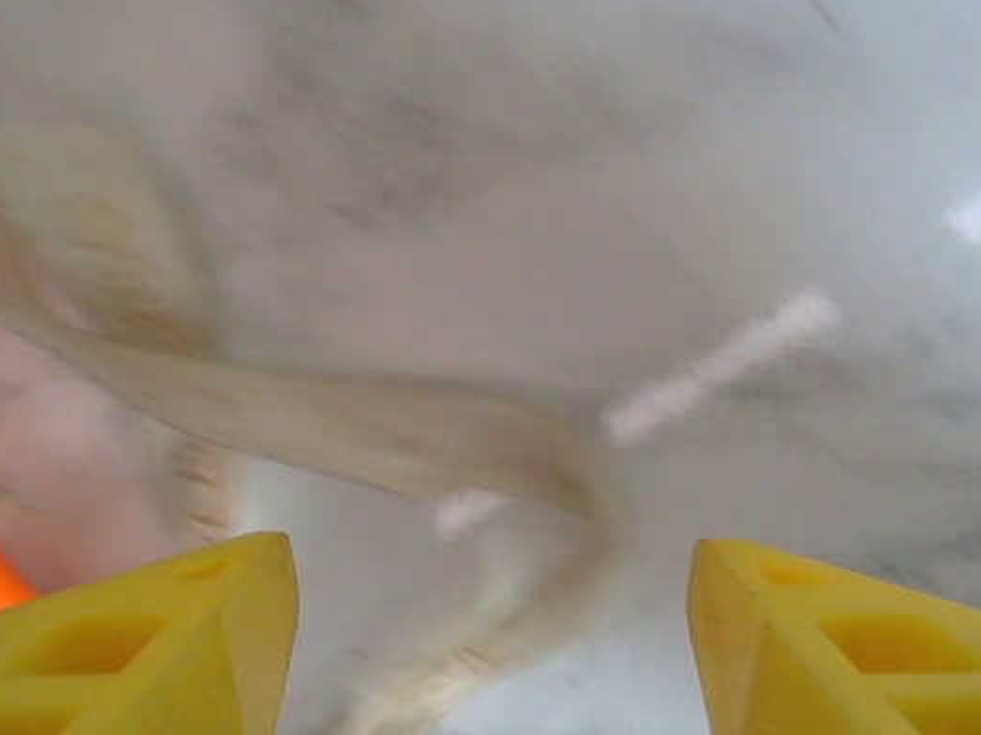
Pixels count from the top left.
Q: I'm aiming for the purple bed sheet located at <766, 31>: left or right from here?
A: No purple bed sheet in view
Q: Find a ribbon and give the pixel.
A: <357, 430>
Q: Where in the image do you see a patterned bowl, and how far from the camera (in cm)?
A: Not in frame
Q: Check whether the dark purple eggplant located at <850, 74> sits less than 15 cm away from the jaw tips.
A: No dark purple eggplant in this image
